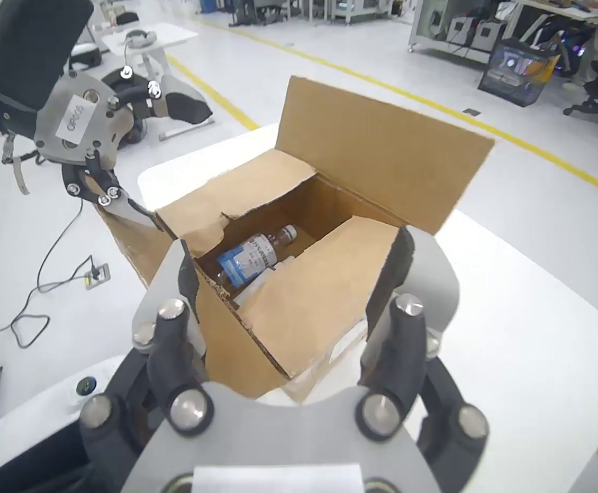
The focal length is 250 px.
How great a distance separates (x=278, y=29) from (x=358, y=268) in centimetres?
520.1

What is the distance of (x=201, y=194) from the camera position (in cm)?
37.3

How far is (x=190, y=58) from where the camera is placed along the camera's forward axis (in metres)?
3.304

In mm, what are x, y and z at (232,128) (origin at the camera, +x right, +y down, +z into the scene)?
(-564, -967, 2037)

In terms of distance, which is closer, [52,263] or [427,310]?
[427,310]

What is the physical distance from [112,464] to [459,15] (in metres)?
3.888

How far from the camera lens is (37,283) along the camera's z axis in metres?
1.155

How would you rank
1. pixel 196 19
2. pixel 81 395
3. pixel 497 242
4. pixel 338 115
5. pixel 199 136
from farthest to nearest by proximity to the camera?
pixel 196 19 → pixel 199 136 → pixel 81 395 → pixel 497 242 → pixel 338 115

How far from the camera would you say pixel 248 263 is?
411 millimetres

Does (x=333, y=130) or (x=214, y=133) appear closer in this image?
(x=333, y=130)

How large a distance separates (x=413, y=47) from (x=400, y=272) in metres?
4.062

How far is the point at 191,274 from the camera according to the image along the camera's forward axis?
4.16 inches

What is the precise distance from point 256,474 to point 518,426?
0.441m

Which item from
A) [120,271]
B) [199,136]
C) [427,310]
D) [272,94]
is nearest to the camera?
[427,310]

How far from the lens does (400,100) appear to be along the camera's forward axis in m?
2.159

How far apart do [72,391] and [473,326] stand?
885mm

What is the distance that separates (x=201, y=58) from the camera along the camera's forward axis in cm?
325.4

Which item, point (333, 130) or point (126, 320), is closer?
point (333, 130)

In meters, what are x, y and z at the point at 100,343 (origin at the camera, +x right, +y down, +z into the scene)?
(-0.814, 0.397, 0.987)

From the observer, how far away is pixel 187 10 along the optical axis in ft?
16.447

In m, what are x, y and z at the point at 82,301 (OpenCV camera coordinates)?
(-0.994, 0.256, 1.098)

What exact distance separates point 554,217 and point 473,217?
44.2cm

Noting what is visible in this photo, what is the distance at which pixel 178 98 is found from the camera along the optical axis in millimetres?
206
